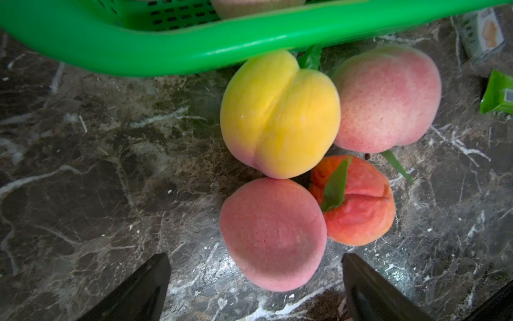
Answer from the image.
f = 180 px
Aligning with the basket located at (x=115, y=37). Lateral correction? Vertical correction? Report lengths in millimeters. Answer in a sentence. -> Depth aside, aligning with the basket needs a move of 47 mm left and 95 mm up.
Tell me how much farther the gripper must advance to line up with the basket. Report lengths in millimeters. Answer in a sentence. -> The approach-axis offset between the TCP and the basket is 10 mm.
